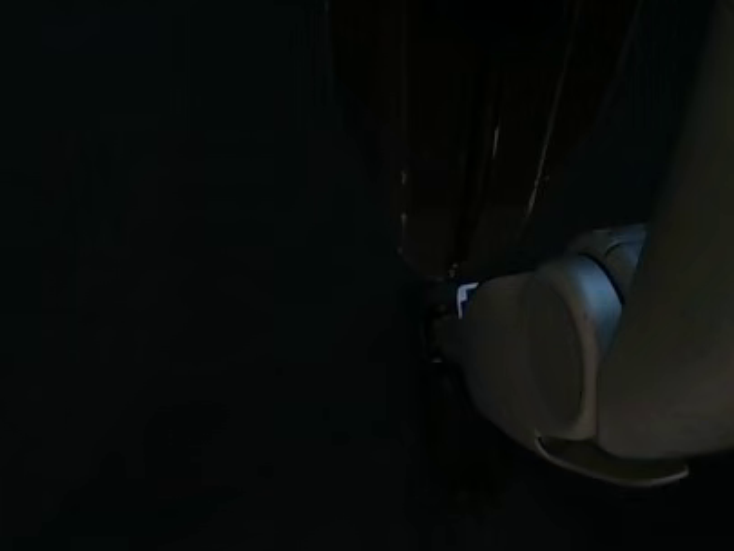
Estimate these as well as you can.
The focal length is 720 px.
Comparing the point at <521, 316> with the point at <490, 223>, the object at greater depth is the point at <521, 316>.
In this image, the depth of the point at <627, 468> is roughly 13 in.
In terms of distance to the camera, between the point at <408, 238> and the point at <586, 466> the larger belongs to the point at <586, 466>.
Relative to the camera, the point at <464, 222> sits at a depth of 3 in.
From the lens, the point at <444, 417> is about 24 in away.
